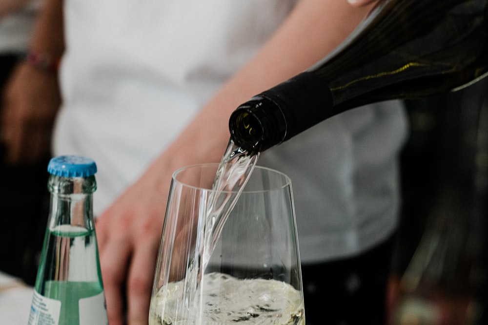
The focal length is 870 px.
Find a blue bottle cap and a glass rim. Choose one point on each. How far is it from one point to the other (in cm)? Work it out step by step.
Blue bottle cap: at (71, 166), depth ≈ 53.1 cm
Glass rim: at (216, 165), depth ≈ 55.1 cm
Offset in the image plane ≈ 8.8 cm
Depth offset = 55.1 − 53.1 = 2.0 cm
Straight-line distance = √(offset in the image plane² + depth offset²) = √(8.8² + 2.0²) = 9.0 cm
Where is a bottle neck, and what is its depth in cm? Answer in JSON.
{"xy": [281, 112], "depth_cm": 50.3}
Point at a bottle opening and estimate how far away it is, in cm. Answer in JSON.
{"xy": [246, 129], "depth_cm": 51.6}
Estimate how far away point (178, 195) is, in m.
0.518
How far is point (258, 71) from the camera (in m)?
0.681
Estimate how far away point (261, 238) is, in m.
0.515
